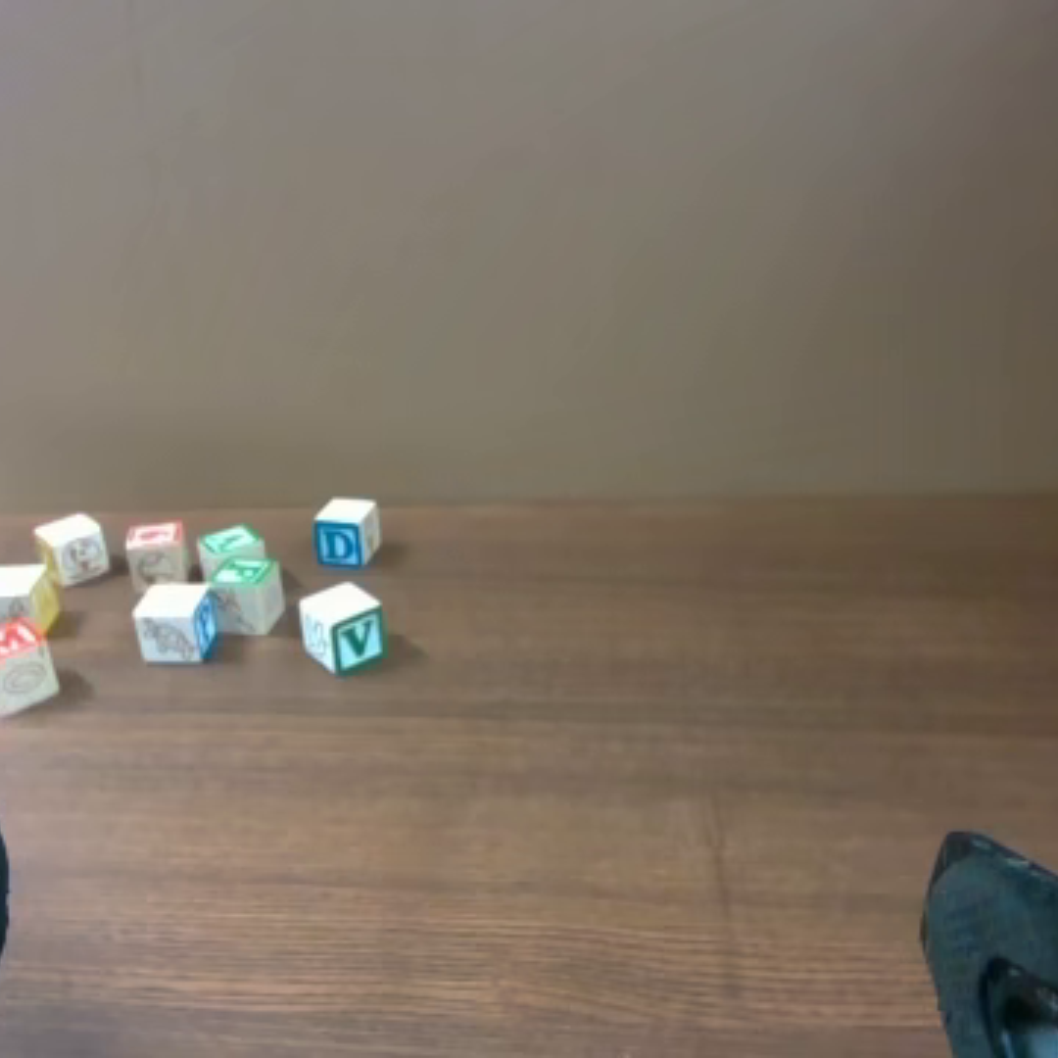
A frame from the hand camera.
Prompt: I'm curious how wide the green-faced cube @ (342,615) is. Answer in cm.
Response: Around 4.0 centimeters

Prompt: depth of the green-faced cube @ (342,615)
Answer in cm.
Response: Around 45.2 centimeters

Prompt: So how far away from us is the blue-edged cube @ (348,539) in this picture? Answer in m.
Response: Around 0.549 meters

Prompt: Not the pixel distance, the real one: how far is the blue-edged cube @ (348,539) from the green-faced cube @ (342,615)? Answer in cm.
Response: Around 10.4 centimeters

